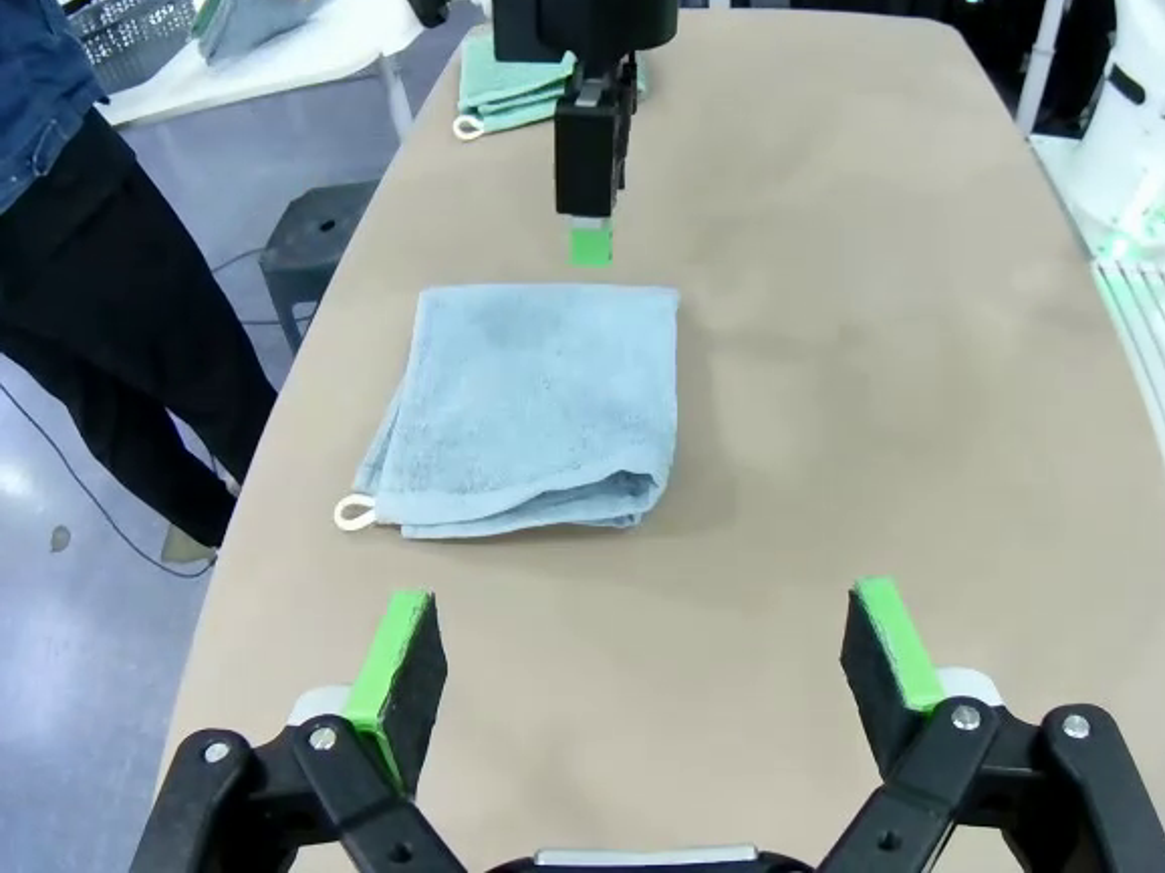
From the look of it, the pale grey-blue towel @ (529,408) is 18 in from the camera.
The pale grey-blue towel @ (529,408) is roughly 7 in across.
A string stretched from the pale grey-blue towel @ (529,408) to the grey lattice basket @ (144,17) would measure 43 in.
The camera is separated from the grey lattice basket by 35 in.
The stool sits 52 in from the camera.
